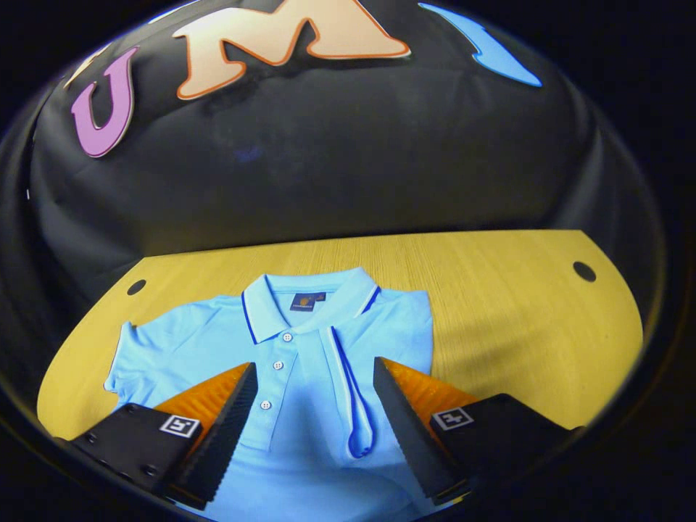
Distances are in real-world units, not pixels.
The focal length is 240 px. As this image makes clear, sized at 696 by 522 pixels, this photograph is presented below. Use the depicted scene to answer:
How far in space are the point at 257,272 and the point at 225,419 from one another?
0.29 meters

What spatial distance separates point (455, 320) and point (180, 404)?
0.25m

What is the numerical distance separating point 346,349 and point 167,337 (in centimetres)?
23.4

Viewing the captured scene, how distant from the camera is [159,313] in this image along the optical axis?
0.880 feet

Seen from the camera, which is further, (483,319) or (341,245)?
(341,245)

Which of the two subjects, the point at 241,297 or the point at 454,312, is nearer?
the point at 454,312

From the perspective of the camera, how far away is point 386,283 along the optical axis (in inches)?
11.49

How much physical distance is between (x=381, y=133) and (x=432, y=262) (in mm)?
213

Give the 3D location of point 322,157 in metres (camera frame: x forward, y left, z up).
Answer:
(0.294, 0.031, 0.164)

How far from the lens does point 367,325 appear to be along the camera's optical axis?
0.23 m

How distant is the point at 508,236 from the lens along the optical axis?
1.138 ft

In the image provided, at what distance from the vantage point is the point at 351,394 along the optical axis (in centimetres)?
15.8

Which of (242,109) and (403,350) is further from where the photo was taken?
(242,109)

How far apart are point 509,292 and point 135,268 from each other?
75.5cm

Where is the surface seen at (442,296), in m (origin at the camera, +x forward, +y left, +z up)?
(0.258, -0.114, -0.047)

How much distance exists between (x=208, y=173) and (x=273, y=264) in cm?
20.4

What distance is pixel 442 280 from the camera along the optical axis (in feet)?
0.92

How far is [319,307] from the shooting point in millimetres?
260

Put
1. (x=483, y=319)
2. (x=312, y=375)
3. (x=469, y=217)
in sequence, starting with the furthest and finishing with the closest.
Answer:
(x=469, y=217)
(x=483, y=319)
(x=312, y=375)

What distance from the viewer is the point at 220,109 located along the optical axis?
22.4 centimetres

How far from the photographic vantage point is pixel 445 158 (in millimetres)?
289

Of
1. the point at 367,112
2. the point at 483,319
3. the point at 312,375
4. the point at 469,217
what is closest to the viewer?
the point at 312,375

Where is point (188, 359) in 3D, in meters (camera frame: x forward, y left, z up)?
(0.193, 0.175, -0.127)
